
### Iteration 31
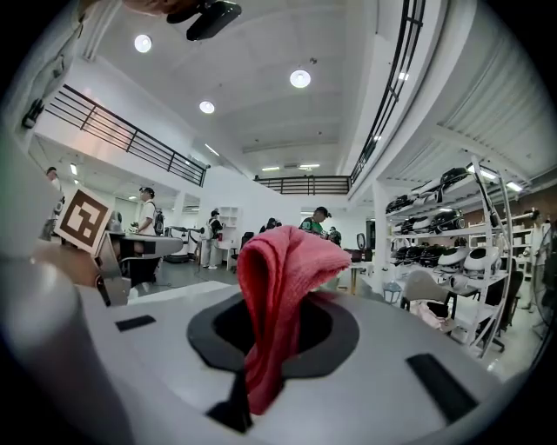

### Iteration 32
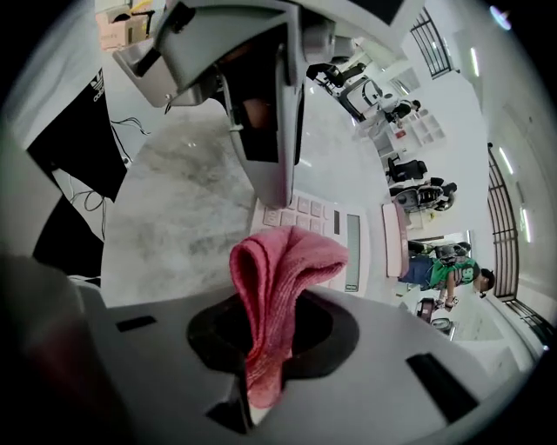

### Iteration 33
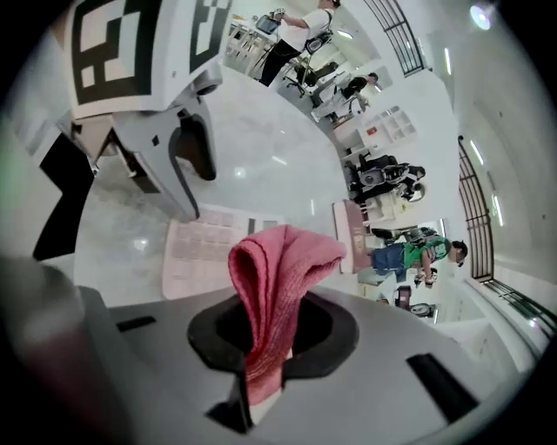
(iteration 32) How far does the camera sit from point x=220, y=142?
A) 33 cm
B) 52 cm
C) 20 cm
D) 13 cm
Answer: D) 13 cm
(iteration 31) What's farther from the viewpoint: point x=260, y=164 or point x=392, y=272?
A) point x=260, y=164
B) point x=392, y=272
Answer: A) point x=260, y=164
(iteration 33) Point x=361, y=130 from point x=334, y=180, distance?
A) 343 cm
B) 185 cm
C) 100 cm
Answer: A) 343 cm
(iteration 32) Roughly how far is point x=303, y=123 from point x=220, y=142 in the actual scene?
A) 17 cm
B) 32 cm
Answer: A) 17 cm
